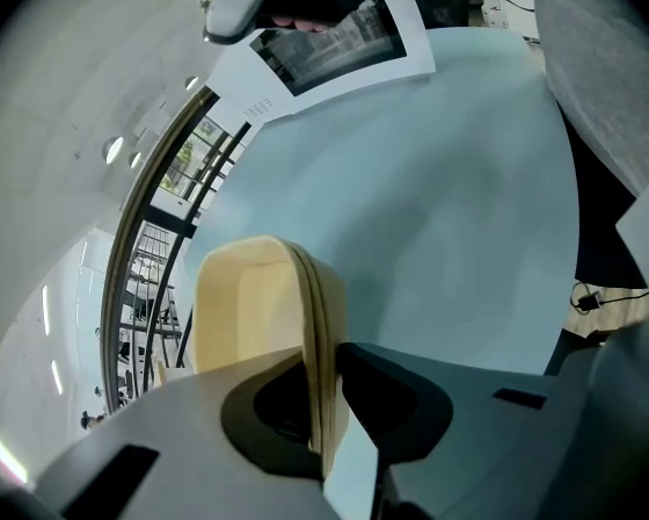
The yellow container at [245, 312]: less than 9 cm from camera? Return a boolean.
False
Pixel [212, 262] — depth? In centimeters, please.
13.1 cm.
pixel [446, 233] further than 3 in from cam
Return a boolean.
True
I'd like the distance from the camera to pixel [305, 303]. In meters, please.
0.089 m.
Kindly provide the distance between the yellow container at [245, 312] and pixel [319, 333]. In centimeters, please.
8.5 cm.
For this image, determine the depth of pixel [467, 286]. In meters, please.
0.123 m.
